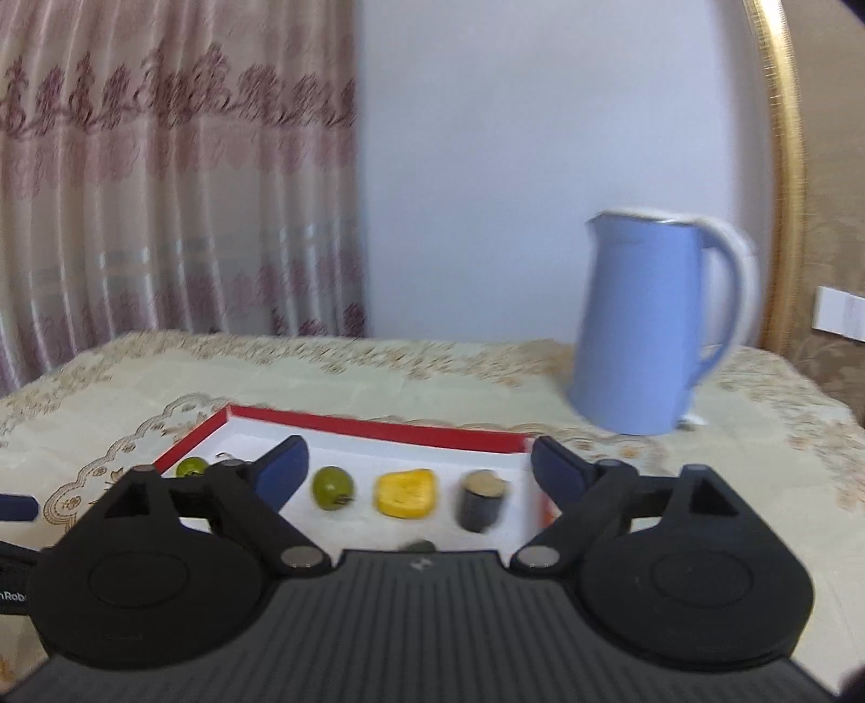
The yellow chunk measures 46 millimetres across.
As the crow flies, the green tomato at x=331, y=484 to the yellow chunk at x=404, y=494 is 54 millimetres.
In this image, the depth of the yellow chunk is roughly 284 millimetres.
